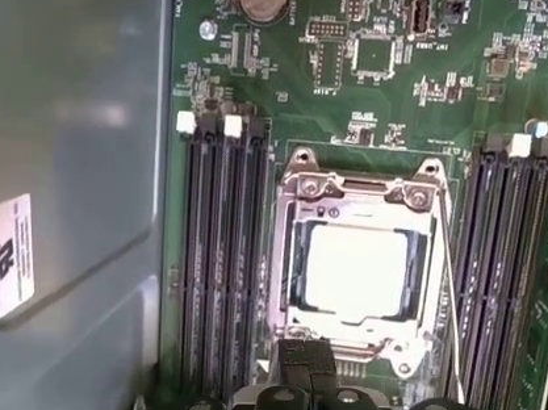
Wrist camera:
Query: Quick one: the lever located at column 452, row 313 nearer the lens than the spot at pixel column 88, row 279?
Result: nope
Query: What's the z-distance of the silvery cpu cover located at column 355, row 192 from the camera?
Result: about 22.4 cm
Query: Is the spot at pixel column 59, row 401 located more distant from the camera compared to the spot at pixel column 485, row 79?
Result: nope
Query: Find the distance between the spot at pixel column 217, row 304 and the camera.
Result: about 24.8 cm
